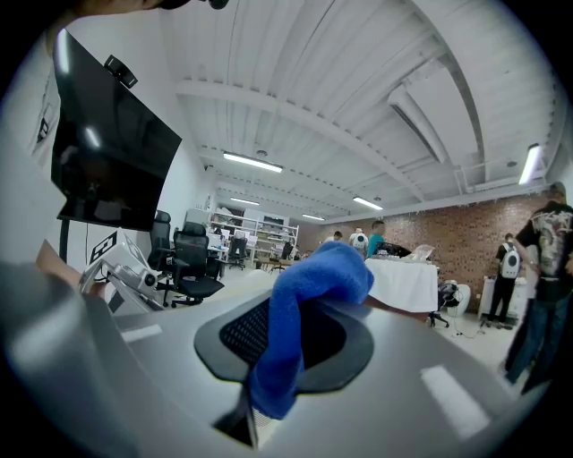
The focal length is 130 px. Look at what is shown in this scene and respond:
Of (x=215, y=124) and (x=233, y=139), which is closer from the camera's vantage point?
(x=215, y=124)

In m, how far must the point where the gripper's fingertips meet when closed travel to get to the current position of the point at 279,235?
4.564

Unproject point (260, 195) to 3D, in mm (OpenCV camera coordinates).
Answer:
(-960, -987, 4549)

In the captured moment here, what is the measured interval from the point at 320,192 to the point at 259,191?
208.8 cm

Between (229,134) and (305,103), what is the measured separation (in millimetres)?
1591

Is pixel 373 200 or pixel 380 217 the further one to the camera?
pixel 380 217

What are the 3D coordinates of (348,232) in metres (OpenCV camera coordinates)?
(2.460, 0.331, 5.175)

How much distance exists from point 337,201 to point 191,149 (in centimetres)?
464.3

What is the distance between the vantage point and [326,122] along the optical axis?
1688 millimetres

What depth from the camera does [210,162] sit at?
3.308 m

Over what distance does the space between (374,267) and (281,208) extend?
14.139 feet

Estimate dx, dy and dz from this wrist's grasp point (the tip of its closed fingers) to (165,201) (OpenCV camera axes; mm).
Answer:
(-2057, -428, 1686)

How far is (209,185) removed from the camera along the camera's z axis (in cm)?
357.3

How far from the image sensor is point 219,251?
253.7cm

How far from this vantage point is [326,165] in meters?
2.837

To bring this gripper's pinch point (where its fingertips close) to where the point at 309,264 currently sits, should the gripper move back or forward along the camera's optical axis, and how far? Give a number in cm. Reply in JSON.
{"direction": "back", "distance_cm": 1.9}

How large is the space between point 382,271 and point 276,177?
145.92 inches

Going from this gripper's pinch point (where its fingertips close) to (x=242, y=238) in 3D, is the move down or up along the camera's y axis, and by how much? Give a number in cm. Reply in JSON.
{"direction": "down", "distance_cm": 40.6}

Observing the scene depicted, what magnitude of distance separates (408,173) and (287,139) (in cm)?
272.3

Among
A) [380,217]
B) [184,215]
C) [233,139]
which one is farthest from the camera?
[380,217]

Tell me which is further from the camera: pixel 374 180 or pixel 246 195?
pixel 246 195

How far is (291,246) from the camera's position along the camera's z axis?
4.644 meters

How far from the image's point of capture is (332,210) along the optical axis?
4.989m

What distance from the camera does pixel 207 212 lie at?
2.894 metres

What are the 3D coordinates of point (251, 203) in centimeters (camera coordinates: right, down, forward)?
(-129.3, -72.2, 462.3)

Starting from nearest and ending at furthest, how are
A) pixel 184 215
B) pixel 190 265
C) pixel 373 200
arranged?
1. pixel 190 265
2. pixel 184 215
3. pixel 373 200

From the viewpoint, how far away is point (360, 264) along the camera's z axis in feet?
0.317
